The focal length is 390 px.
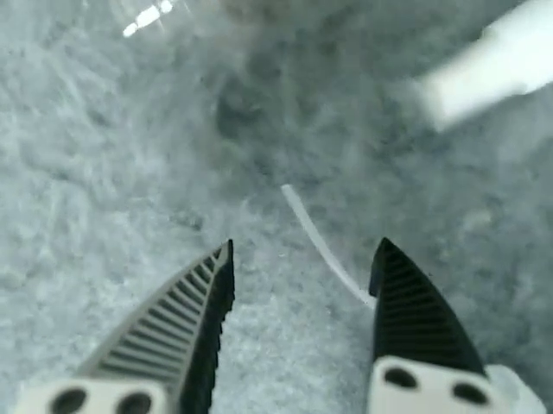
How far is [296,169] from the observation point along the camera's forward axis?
12.8 centimetres

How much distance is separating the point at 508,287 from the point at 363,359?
0.057 meters

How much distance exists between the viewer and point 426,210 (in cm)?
12.9

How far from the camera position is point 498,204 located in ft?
0.414

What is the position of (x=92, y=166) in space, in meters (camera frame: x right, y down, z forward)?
(-0.063, -0.015, 0.134)

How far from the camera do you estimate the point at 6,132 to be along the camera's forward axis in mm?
133

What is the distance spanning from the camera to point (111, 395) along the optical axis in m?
0.071

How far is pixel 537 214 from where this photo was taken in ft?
0.414

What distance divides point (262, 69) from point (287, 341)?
3.83 inches

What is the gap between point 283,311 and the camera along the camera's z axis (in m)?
0.144

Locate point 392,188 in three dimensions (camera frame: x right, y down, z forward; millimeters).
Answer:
(38, -7, 127)

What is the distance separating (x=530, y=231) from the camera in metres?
0.128

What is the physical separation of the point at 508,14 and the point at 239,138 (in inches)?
3.33
